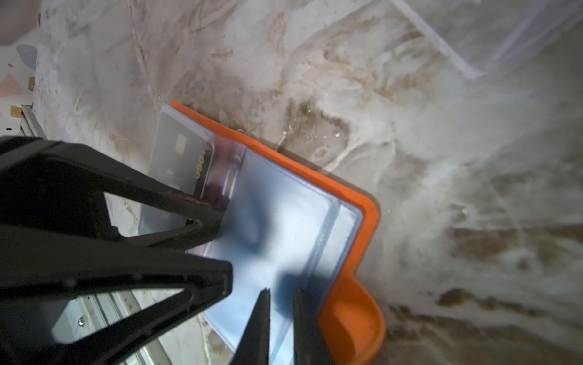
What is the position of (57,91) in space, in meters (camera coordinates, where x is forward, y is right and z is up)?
(0.289, -0.333, 0.121)

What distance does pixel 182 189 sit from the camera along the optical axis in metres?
0.124

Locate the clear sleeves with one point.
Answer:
(279, 228)

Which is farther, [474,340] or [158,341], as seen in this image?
[158,341]

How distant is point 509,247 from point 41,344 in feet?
0.488

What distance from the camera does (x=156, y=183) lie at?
0.334ft

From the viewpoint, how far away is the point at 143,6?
168 millimetres

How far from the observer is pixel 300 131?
0.100 meters

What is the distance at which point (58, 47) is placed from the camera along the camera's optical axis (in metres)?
0.283

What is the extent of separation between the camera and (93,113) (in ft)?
0.734

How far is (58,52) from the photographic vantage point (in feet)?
0.931

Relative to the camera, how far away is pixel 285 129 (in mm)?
104

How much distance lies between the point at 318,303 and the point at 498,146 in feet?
0.268

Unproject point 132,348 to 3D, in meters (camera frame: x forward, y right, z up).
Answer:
(0.075, -0.057, -0.055)

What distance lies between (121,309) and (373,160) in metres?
0.251

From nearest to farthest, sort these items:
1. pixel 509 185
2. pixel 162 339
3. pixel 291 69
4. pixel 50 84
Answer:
pixel 509 185, pixel 291 69, pixel 162 339, pixel 50 84

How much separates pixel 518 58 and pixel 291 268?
102 millimetres
